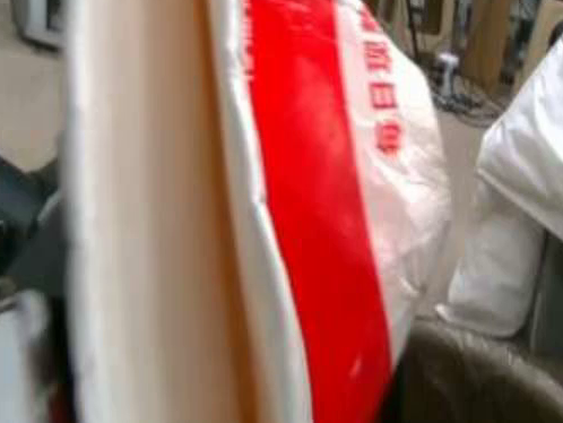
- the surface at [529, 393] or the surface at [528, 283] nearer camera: the surface at [529, 393]
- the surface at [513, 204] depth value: 827 mm
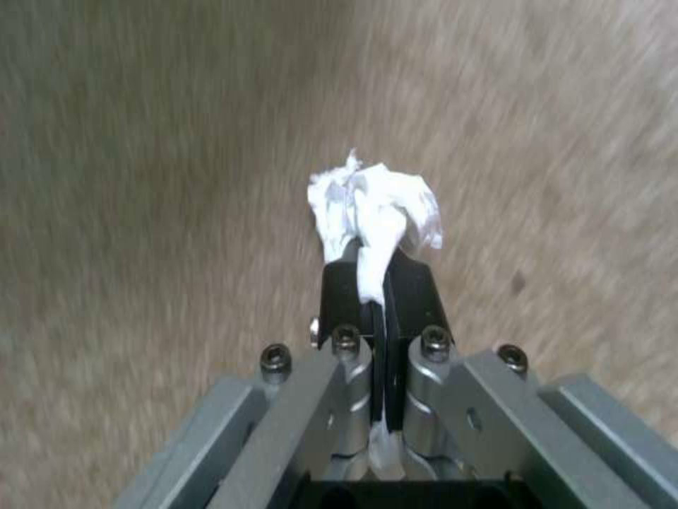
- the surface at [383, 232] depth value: 129 mm
